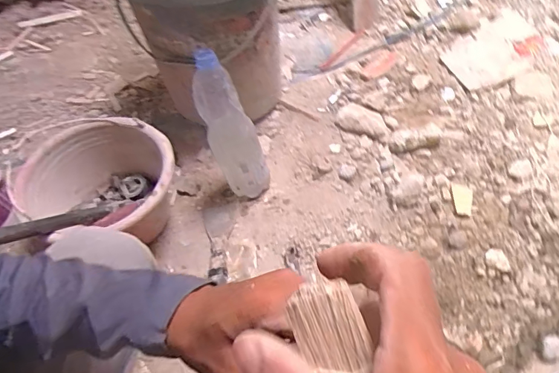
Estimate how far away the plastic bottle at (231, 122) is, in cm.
78.1
